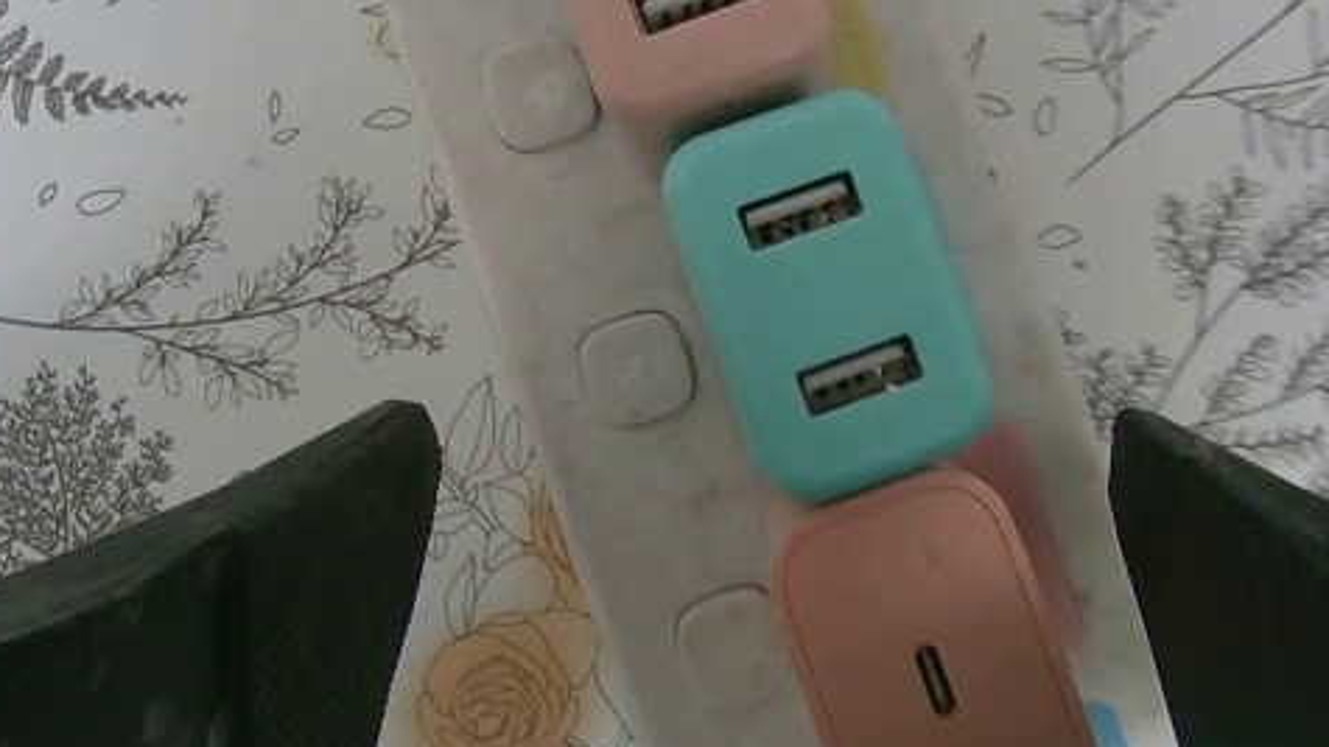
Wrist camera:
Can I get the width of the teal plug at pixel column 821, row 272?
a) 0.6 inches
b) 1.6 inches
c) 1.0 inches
c)

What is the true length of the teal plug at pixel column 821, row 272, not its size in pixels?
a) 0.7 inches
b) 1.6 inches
b)

